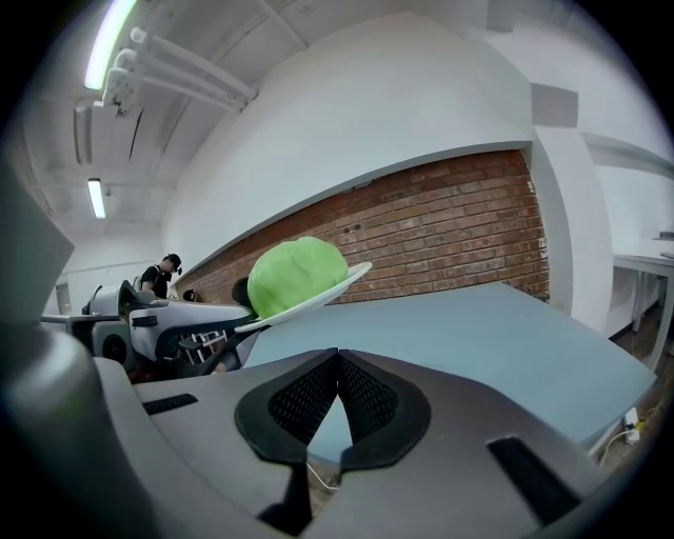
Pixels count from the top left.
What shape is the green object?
Rounded, like a lumpy ball

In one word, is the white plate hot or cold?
Unknown

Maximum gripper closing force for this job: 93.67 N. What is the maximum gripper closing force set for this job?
93.67 N

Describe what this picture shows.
A wide-angle view from a robot's gripper shows another robotic arm near a white plate and a round green object, with a light blue table, a brick wall section and a person in the background.

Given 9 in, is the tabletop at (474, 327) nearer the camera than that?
no

